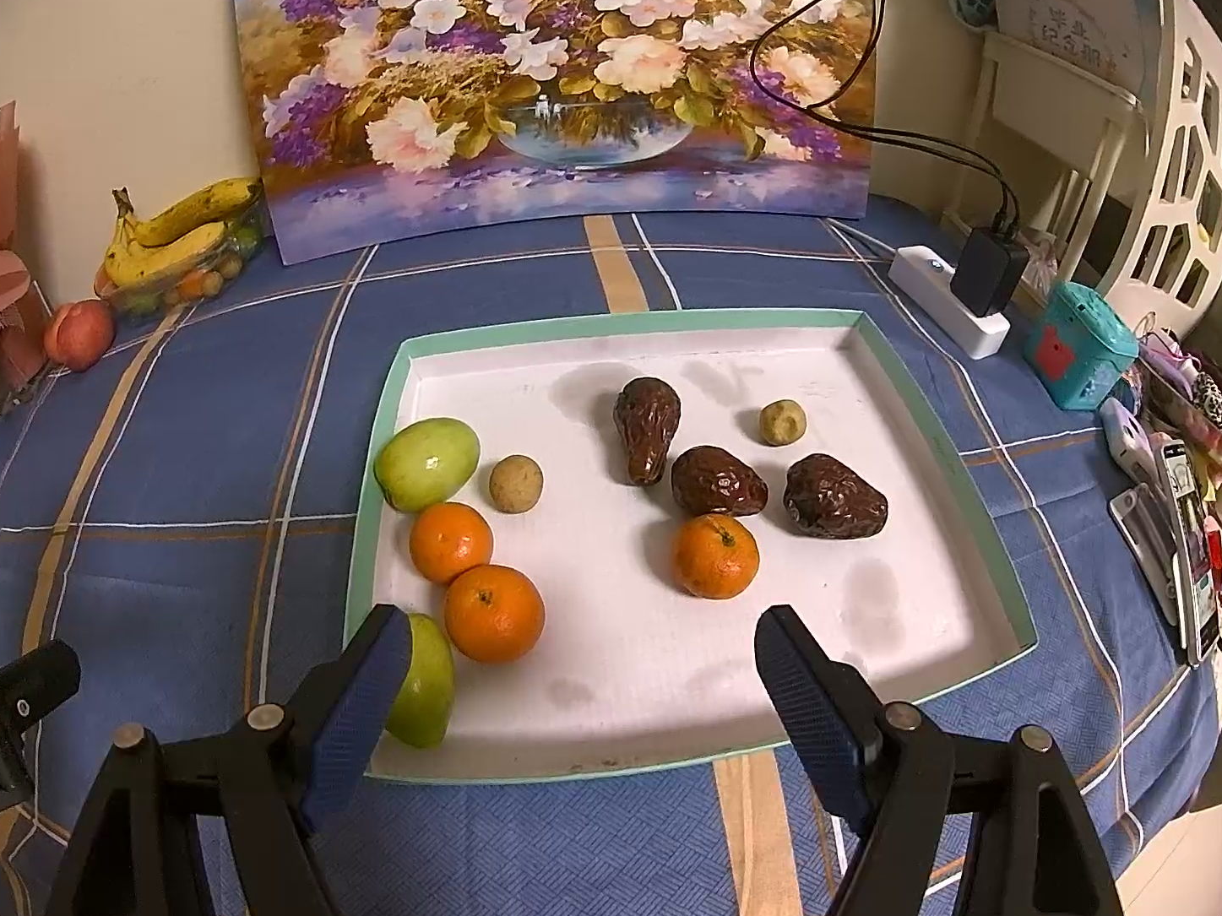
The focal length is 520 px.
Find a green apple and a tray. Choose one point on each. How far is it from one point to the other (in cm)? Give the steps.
Green apple: pixel (429, 459), depth ~ 22.4 cm
Tray: pixel (640, 673), depth ~ 19.6 cm
Offset in the image plane ~ 12.6 cm
Depth offset = 22.4 - 19.6 = 2.8 cm
Straight-line distance = sqrt(offset in the image plane**2 + depth offset**2) = sqrt(12.6**2 + 2.8**2) = 12.9 cm
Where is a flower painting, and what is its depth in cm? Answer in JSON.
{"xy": [448, 59], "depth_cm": 31.7}
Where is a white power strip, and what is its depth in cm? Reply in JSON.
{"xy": [921, 273], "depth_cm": 33.7}
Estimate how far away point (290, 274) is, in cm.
40.2
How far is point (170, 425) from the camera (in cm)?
29.3
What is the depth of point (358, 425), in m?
0.283
